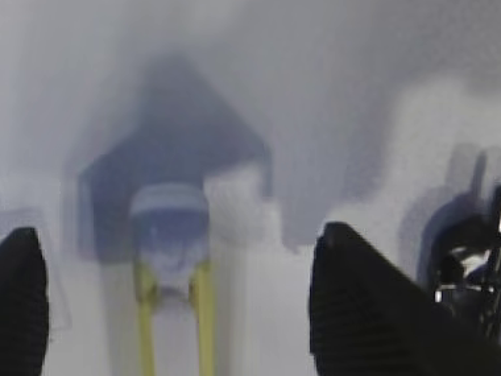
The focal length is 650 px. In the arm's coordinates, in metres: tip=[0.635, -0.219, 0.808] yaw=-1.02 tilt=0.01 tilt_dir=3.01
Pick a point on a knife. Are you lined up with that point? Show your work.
Knife: pixel (176, 346)
Where the gripper would land: (174, 244)
Error right in the picture ≈ 0.000 m
Error up in the picture ≈ -0.021 m
Picture right, in the arm's axes = (cos(yaw), sin(yaw)) = (cos(-1.02), sin(-1.02)) = (0.523, -0.852)
Picture up, in the arm's axes = (-sin(yaw), cos(yaw)) = (0.852, 0.523)
Move = error right × picture right + error up × picture up = 0.000 × (0.523, -0.852) + (-0.021) × (0.852, 0.523) = (-0.018, -0.011) m
Goal = tip + move = (0.635, -0.219) + (-0.018, -0.011) = (0.617, -0.230) m
Distance to move = √((-0.018)² + (-0.011)²) = 0.021 m
Lined up (within 0.02 m)? 0.021 ≥ 0.02, so no
